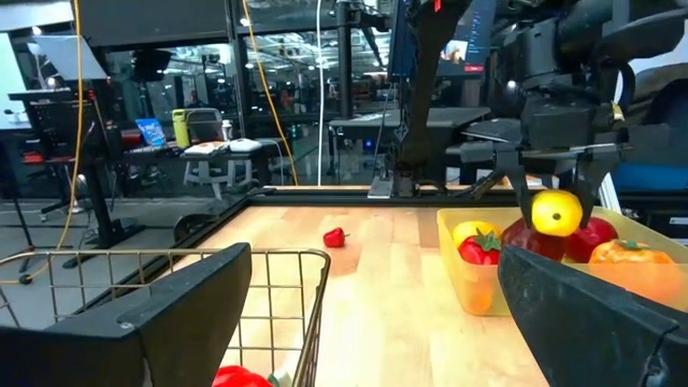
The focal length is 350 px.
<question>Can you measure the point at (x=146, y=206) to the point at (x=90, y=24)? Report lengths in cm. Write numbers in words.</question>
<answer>one hundred seventy-one centimetres</answer>
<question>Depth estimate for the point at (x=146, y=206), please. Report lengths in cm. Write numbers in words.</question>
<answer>three hundred twenty-six centimetres</answer>
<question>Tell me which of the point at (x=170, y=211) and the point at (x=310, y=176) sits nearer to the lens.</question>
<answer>the point at (x=170, y=211)</answer>
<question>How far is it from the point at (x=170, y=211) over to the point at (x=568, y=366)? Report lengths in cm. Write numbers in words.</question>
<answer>three hundred forty-four centimetres</answer>
